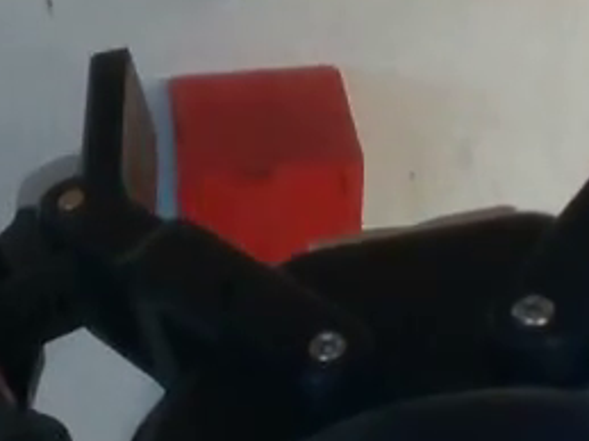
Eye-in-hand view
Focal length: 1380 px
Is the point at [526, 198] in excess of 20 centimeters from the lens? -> yep
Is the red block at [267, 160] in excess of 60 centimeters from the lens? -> nope
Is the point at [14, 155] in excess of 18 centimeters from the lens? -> yep
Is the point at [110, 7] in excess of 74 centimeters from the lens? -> nope
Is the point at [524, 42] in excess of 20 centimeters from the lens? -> yep
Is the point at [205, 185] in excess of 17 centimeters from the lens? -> yep
